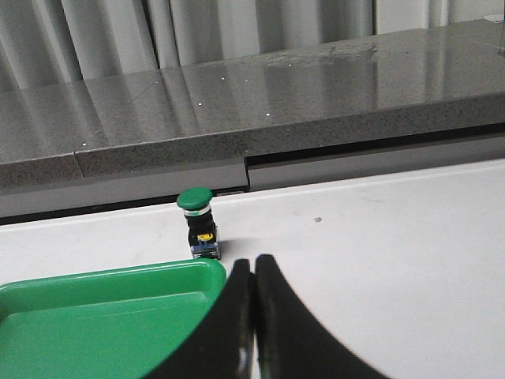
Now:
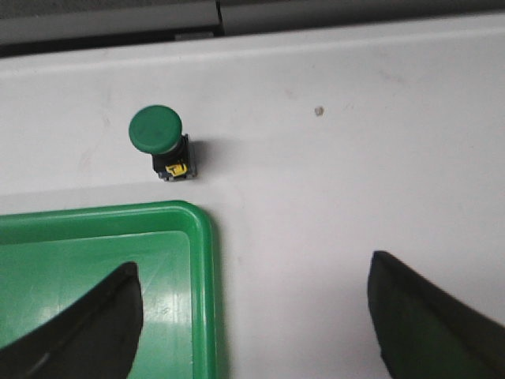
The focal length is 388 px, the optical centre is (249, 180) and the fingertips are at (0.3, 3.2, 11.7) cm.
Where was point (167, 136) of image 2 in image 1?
[201, 198]
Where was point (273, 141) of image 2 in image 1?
[282, 237]
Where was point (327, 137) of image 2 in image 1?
[324, 232]
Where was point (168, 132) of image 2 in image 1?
[202, 196]
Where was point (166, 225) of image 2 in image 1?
[190, 285]
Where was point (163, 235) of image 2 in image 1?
[186, 296]
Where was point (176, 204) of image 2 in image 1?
[200, 260]
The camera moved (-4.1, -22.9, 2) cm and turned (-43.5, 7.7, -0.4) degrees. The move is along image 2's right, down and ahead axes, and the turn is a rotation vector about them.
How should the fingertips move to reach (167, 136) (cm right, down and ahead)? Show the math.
Same point in image 1: (201, 198)
Lens distortion: small
Without the rotation = (201, 198) rotated by (43.5, -7.7, 0.4) degrees = (120, -163)
Disparity in y = -163 - 136 = -299 px
Pixels from centre = -163 - 180 = -343 px
Depth = (focal length * move down - pixels from centre * move ahead) / disparity = (388 * (-22.9) - (-343) * 2) / (-299) = (-8885.2 - (-686)) / (-299) = -8199.2 / (-299) = 27.4 cm
Right of the camera = (x - centre x) * depth / focal length = (167 - 249) * 27.4 / 388 = -5.8 cm
Down from the camera = (y - centre y) * depth / focal length = (136 - 180) * 27.4 / 388 = -3.1 cm
Offset = (right, down, depth) - fingertips = (-5.8, -3.1, 27.4) - (0.3, 3.2, 11.7) = (-6.1, -6.3, 15.7) cm
Between the fingers? no
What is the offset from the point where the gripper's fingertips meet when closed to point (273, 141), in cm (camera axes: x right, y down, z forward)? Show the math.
Same point in image 1: (282, 237)
Lens distortion: small
Without the rotation = (282, 237) rotated by (43.5, -7.7, 0.4) degrees = (229, -93)
Disparity in y = -93 - 141 = -234 px
Pixels from centre = -93 - 180 = -273 px
Depth = (focal length * move down - pixels from centre * move ahead) / disparity = (388 * (-22.9) - (-273) * 2) / (-234) = (-8885.2 - (-546)) / (-234) = -8339.2 / (-234) = 35.6 cm
Right of the camera = (x - centre x) * depth / focal length = (273 - 249) * 35.6 / 388 = 2.2 cm
Down from the camera = (y - centre y) * depth / focal length = (141 - 180) * 35.6 / 388 = -3.6 cm
Offset = (right, down, depth) - fingertips = (2.2, -3.6, 35.6) - (0.3, 3.2, 11.7) = (1.9, -6.8, 23.9) cm
Between the fingers? no
